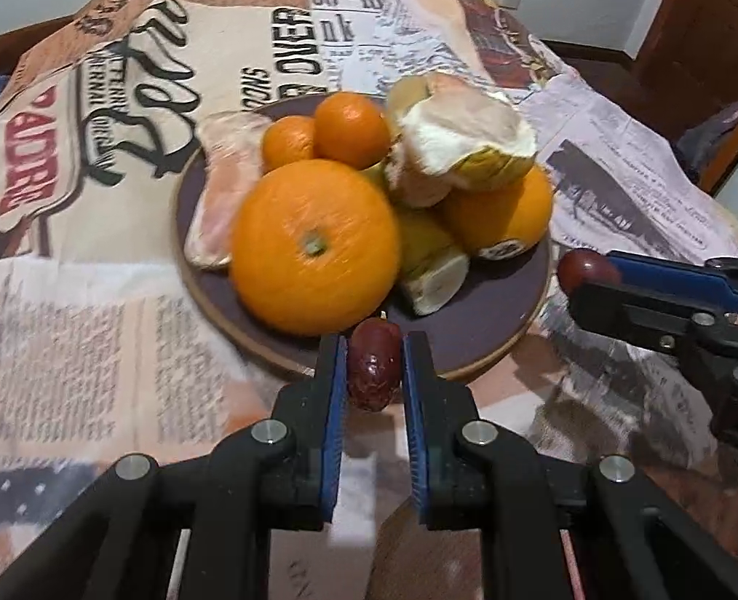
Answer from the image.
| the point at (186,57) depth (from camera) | 12.7 in |
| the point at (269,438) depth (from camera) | 3.2 in |
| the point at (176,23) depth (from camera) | 12.8 in |
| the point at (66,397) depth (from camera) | 5.7 in |
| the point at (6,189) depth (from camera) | 7.9 in |
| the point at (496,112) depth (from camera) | 6.8 in |
